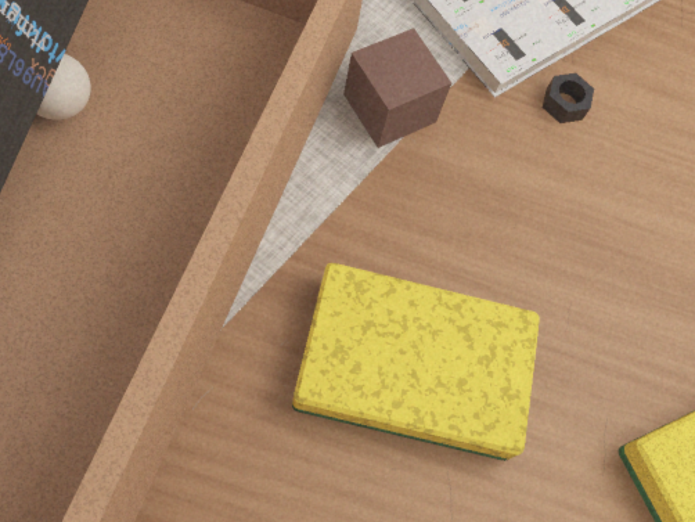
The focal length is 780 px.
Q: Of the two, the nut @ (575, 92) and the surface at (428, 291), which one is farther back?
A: The nut @ (575, 92), by depth.
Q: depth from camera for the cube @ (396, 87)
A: I'd estimate 41.4 centimeters.
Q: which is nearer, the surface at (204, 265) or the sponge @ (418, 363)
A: Closer: the surface at (204, 265)
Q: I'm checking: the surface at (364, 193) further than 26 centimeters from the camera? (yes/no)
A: Yes.
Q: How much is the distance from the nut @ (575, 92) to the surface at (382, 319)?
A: Close to 19.9 centimeters.
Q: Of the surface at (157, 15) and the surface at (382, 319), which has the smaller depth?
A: It looks like the surface at (382, 319) is nearer.
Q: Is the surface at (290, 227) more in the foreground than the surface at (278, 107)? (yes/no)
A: No.
